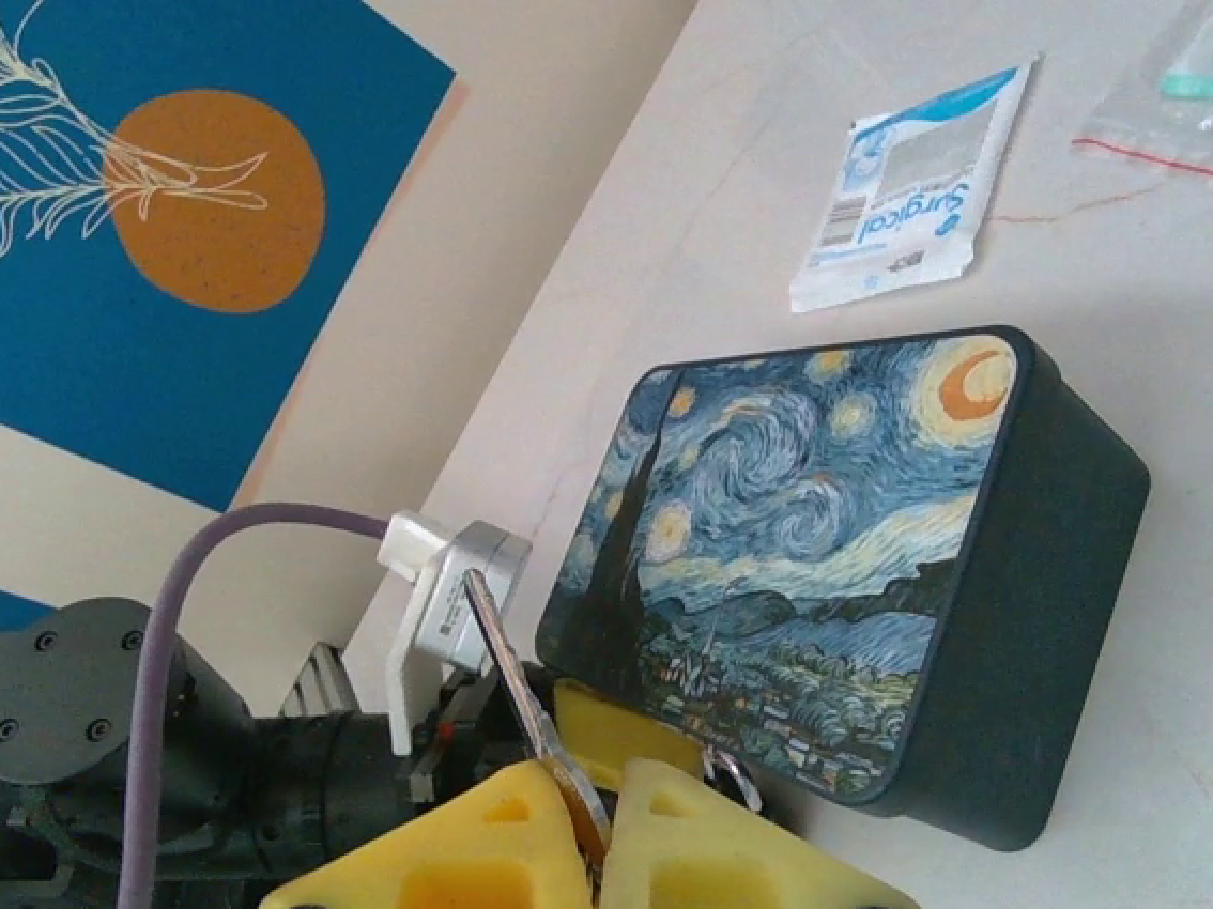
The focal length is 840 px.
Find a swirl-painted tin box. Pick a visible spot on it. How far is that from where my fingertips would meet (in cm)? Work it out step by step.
Where the fingertips would meet: at (591, 813), depth ≈ 9.4 cm
Swirl-painted tin box: at (848, 555), depth ≈ 22.5 cm
Ahead = object depth - fingertip depth = 22.5 - 9.4 = 13.1 cm
Right of the fingertips ≈ 7.1 cm
Down from the fingertips ≈ -2.2 cm
Straight-line distance = √(ahead² + right² + down²) = √(13.1² + 7.1² + (-2.2)²) = 15.1 cm
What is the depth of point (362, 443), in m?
0.73
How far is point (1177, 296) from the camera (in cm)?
26.0
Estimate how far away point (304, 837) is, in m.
0.27
